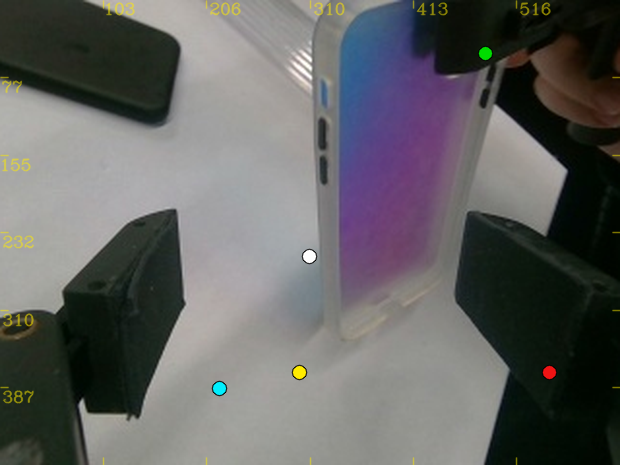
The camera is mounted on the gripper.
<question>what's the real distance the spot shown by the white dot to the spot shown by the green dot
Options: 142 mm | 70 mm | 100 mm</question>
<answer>142 mm</answer>
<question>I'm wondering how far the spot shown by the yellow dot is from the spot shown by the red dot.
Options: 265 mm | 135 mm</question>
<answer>135 mm</answer>
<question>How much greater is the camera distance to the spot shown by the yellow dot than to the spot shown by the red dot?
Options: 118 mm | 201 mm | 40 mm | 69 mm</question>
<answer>118 mm</answer>
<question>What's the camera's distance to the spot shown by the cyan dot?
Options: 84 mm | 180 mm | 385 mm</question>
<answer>180 mm</answer>
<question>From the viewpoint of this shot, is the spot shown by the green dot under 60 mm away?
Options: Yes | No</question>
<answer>No</answer>
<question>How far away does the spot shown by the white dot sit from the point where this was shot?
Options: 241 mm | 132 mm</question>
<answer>241 mm</answer>
